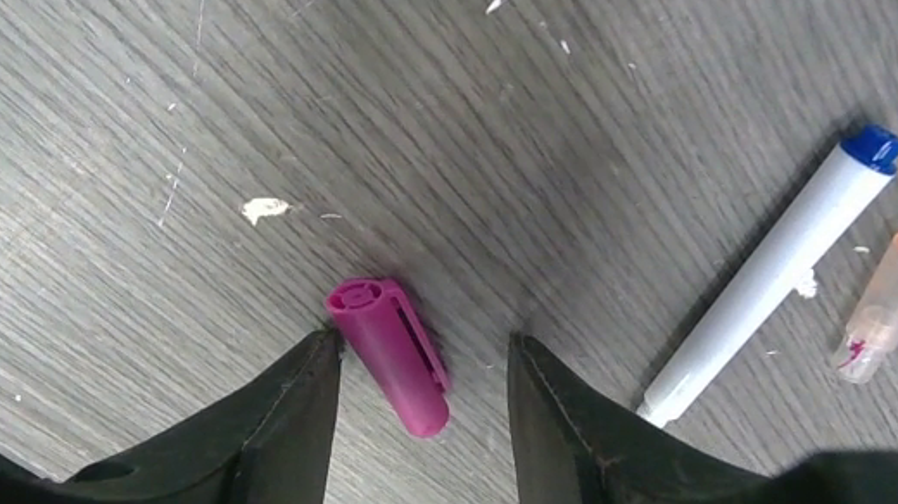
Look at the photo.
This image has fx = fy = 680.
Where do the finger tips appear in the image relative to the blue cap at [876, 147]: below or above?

Below.

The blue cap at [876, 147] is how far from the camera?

Around 110 mm.

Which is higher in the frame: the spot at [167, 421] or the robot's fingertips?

The robot's fingertips.

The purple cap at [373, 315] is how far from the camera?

Around 136 mm.

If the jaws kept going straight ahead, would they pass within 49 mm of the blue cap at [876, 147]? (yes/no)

No.

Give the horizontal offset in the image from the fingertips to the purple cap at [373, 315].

Left by 9 mm.

